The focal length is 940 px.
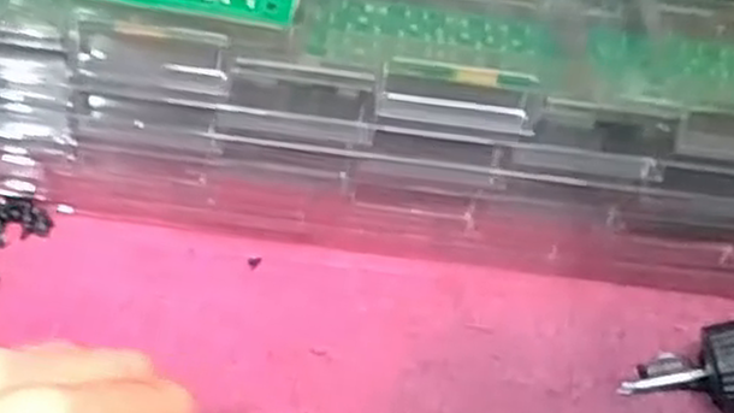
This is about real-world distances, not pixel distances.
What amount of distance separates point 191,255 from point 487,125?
122 millimetres

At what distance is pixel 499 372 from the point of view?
340 mm

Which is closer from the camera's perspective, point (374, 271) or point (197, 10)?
point (197, 10)

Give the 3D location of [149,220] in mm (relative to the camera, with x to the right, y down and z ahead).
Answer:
(-84, 5, 357)

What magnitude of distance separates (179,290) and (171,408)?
4.20 inches

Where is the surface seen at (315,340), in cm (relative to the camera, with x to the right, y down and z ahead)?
(-1.9, 4.8, 33.9)

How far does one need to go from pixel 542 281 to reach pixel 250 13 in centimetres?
15.1

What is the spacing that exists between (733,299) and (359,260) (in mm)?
148

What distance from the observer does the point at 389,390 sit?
1.083ft

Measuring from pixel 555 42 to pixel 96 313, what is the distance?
0.194m

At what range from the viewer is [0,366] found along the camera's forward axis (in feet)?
0.717

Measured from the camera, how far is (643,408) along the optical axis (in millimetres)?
342

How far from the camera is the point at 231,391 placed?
1.050 feet

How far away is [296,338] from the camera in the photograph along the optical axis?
1.107ft

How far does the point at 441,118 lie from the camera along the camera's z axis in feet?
1.025

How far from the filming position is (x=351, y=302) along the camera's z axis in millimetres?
349

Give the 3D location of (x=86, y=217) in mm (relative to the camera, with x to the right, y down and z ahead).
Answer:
(-108, 4, 355)

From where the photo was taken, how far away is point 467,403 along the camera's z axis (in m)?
0.331

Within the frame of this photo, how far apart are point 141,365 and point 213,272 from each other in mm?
96
